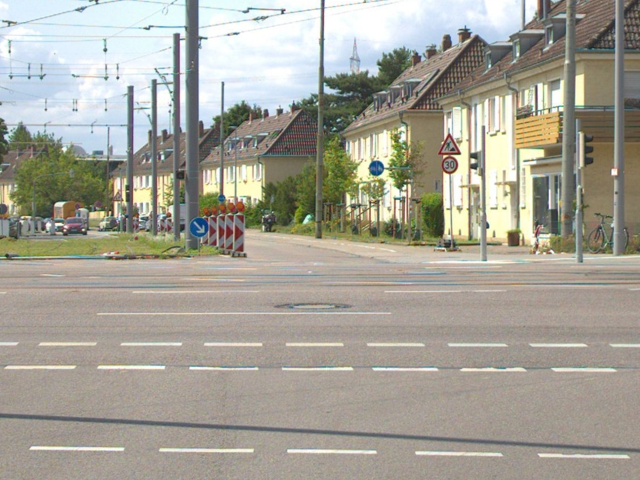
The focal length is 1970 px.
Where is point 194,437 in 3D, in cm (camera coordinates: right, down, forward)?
(-74, 115, 1157)

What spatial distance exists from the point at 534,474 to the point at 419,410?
2.53m

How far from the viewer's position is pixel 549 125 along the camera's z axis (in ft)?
215

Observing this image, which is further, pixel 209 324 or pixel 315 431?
pixel 209 324

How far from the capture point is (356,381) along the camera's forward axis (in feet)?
47.6

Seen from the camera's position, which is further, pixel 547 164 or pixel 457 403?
pixel 547 164

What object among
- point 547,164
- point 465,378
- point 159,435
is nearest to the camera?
point 159,435

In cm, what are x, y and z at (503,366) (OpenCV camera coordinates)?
(145, 99, 1561)

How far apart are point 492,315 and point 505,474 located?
9.72 metres

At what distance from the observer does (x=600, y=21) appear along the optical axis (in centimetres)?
7029

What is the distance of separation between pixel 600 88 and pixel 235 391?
50258 millimetres

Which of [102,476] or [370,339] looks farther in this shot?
[370,339]

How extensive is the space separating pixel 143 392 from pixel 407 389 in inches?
73.7

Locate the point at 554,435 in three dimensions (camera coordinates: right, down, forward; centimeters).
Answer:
(142, 117, 1194)

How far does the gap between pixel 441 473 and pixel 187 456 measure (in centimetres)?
146

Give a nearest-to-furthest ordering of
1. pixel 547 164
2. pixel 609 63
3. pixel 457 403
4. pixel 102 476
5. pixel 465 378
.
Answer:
pixel 102 476 → pixel 457 403 → pixel 465 378 → pixel 609 63 → pixel 547 164

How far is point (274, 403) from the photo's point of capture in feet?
43.3

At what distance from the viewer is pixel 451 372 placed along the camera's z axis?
1521 cm

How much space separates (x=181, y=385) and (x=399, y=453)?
3.44 metres

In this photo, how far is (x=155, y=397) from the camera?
13.4m

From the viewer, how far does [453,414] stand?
508 inches

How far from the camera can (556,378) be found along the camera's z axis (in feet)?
48.6

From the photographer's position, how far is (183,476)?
10.3 m
